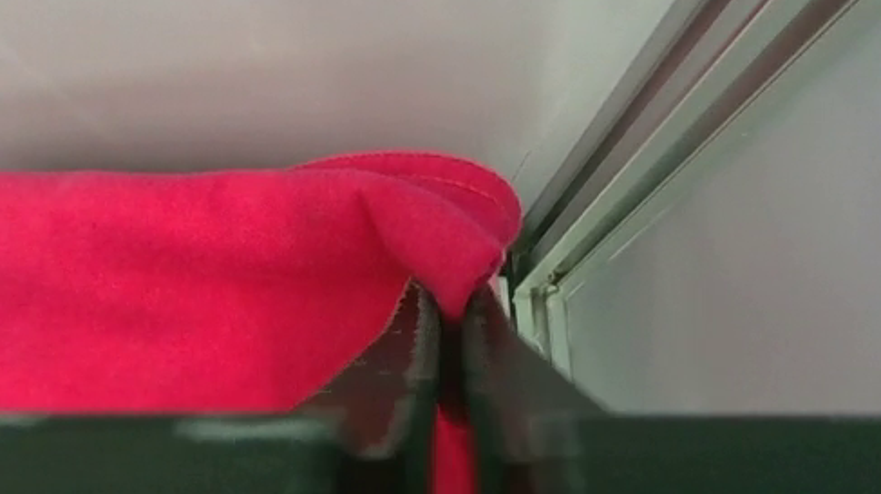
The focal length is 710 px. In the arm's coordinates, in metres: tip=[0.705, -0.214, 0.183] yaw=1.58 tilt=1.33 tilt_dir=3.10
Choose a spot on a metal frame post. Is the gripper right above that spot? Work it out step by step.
Metal frame post: at (724, 49)
Going straight down, the gripper lands at: (451, 293)
Offset right in the image ≈ 0.072 m
Offset up in the image ≈ 0.068 m
Image right, in the arm's axes = (cos(yaw), sin(yaw)) = (cos(1.58), sin(1.58)) = (-0.009, 1.000)
Image up, in the arm's axes = (-sin(yaw), cos(yaw)) = (-1.000, -0.009)
Move = offset right · image right + offset up · image up = 0.072 · (-0.009, 1.000) + 0.068 · (-1.000, -0.009) = (-0.069, 0.071) m
New position = tip + move = (0.705, -0.214) + (-0.069, 0.071) = (0.636, -0.143) m
Length of the move = √((-0.069)² + 0.071²) = 0.099 m
Lined up (within 0.02 m)? 0.099 ≥ 0.02, so no
